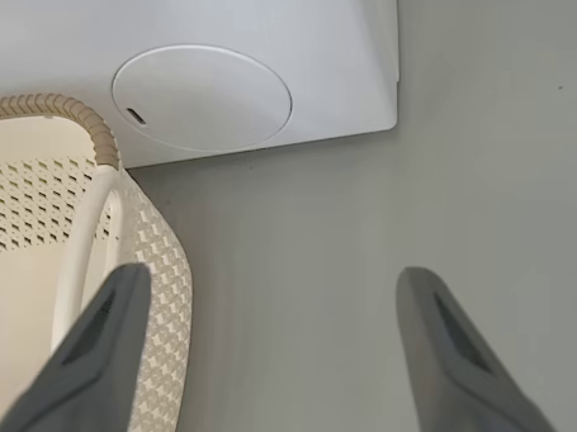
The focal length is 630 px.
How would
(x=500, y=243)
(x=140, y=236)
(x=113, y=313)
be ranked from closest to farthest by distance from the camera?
(x=113, y=313) < (x=140, y=236) < (x=500, y=243)

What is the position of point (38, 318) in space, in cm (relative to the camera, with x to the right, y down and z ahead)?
(-17.5, 7.2, 42.9)

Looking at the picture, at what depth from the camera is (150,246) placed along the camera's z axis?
325 millimetres

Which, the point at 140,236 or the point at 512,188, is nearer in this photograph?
the point at 140,236

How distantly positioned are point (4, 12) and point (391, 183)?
238 millimetres

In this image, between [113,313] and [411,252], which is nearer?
[113,313]

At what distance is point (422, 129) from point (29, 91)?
241mm

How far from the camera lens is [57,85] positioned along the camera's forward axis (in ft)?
1.130

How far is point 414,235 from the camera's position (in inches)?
14.48

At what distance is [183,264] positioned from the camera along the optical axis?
0.375m

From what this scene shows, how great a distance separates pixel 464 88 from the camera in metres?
0.398

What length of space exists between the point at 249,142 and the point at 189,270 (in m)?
0.090

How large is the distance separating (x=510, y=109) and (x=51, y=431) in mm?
366

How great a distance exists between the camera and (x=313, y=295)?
0.373 meters

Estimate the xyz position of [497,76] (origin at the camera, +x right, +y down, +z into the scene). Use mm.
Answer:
(132, -88, 394)

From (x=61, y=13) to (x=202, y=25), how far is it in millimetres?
69

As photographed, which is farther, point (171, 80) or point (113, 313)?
point (171, 80)

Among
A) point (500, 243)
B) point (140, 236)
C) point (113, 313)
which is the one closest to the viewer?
point (113, 313)

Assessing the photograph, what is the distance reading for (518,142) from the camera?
371 mm

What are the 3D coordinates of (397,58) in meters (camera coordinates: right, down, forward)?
(0.071, -0.102, 0.399)

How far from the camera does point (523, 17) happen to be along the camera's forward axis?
1.335 feet

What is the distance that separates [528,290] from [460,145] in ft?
0.319

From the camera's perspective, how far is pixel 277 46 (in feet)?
1.025
